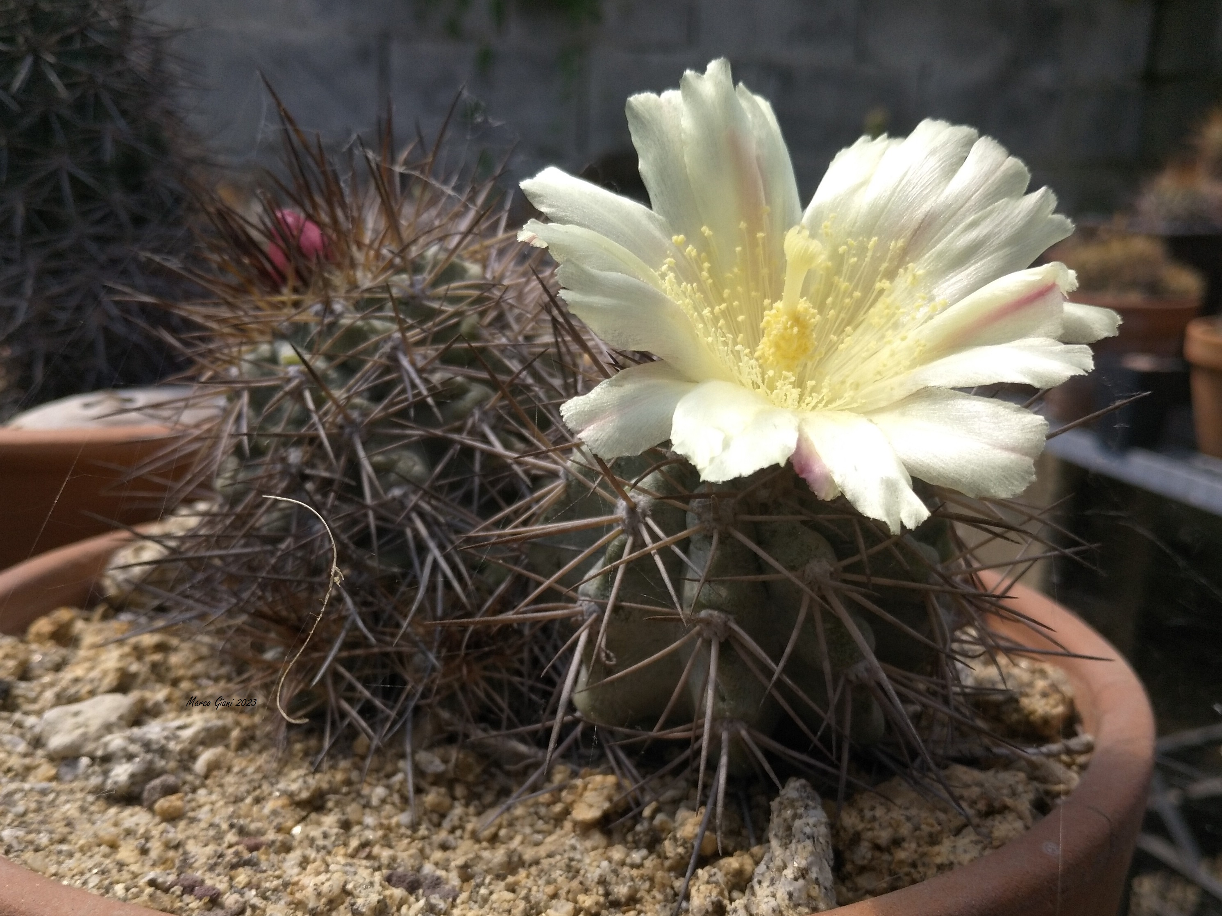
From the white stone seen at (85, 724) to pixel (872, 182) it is 117 mm.
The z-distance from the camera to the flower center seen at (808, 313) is 160 mm.
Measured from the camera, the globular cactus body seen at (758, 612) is 157 mm away.
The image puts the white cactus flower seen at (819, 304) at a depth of 166 mm.
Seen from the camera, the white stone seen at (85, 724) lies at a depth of 186 mm.
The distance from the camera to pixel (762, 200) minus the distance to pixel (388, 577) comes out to -26 mm.
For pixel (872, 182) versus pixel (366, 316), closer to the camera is pixel (872, 182).
